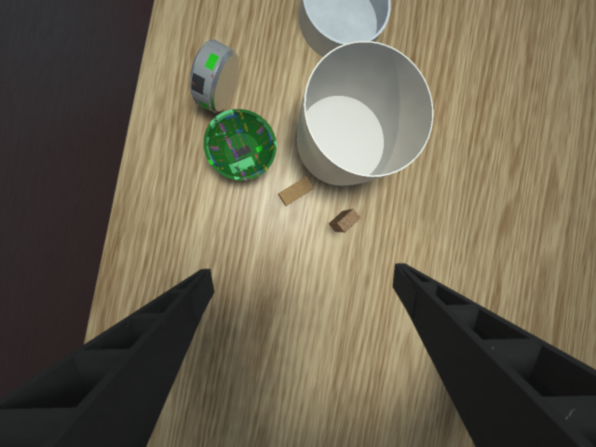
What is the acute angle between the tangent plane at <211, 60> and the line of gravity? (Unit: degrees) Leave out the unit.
88
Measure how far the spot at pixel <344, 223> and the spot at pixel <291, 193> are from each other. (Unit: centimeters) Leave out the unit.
9.3
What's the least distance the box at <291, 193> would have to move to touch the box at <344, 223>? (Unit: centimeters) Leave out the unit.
5.9
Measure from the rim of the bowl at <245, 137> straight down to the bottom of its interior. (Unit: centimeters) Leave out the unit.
2.8
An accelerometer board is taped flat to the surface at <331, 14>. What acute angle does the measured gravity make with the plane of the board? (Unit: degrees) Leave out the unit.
90
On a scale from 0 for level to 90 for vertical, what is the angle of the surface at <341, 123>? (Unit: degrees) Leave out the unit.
0
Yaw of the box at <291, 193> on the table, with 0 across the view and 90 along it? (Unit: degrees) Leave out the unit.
33
